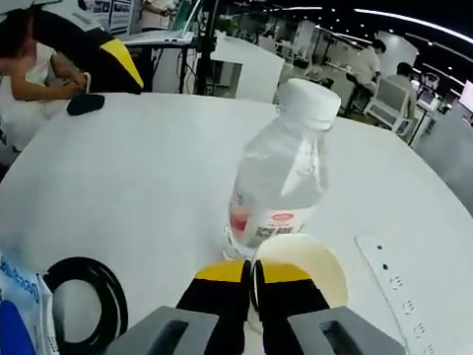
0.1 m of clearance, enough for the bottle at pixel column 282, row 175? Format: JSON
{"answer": true}
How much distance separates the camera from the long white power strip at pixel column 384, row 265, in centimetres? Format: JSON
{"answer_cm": 22.6}
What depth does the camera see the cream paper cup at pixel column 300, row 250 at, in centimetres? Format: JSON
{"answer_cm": 13.7}
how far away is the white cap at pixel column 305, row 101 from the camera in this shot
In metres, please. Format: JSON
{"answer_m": 0.106}
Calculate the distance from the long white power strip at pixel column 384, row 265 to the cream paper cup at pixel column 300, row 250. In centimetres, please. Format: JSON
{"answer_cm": 19.9}
